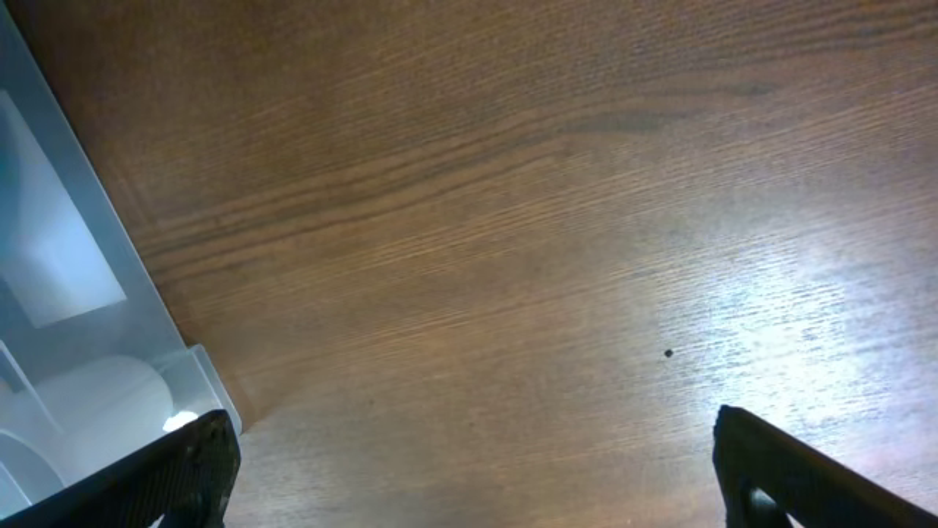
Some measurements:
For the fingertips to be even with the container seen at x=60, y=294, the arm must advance 17.7 cm.
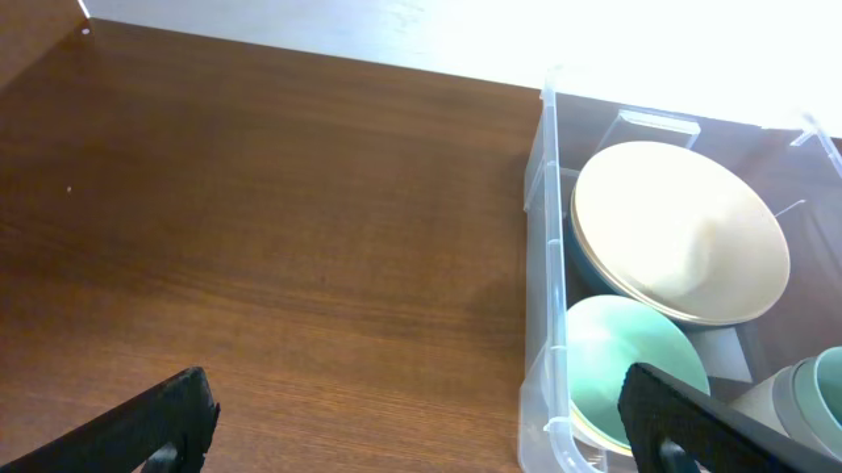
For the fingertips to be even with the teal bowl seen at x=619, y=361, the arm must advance 22.0 cm.
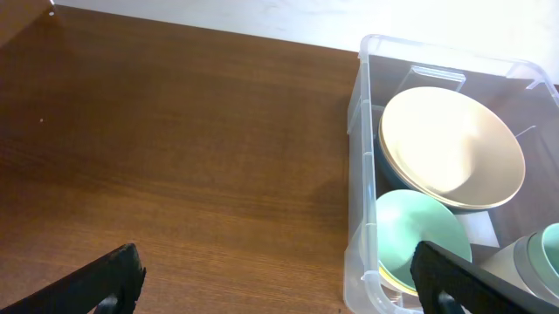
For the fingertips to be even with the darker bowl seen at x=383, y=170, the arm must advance 29.0 cm.
